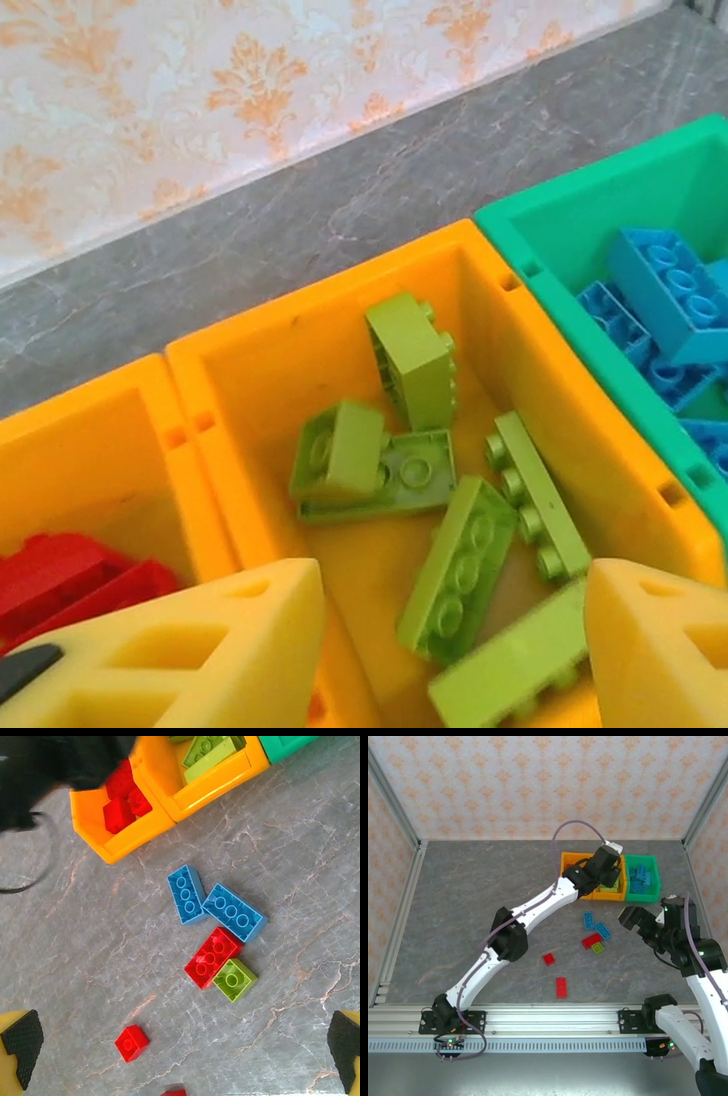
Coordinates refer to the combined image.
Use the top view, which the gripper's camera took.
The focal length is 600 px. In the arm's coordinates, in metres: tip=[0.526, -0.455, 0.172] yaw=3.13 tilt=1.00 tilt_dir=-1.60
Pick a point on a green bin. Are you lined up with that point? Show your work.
Green bin: at (635, 169)
Where the gripper would land if lowered vertically: (447, 663)
Offset right in the picture ~ 0.075 m
Offset up in the picture ~ 0.173 m
Picture right, in the arm's axes = (cos(yaw), sin(yaw)) = (cos(3.13), sin(3.13)) = (-1.000, 0.012)
Picture up, in the arm's axes = (-sin(yaw), cos(yaw)) = (-0.012, -1.000)
Move = offset right * picture right + offset up * picture up = 0.075 * (-1.000, 0.012) + 0.173 * (-0.012, -1.000) = (-0.077, -0.172) m
Target = tip + move = (0.526, -0.455) + (-0.077, -0.172) = (0.449, -0.627) m
Distance to move = sqrt((-0.077)**2 + (-0.172)**2) = 0.188 m
Lined up (within 0.02 m)? 0.188 >= 0.02, so no
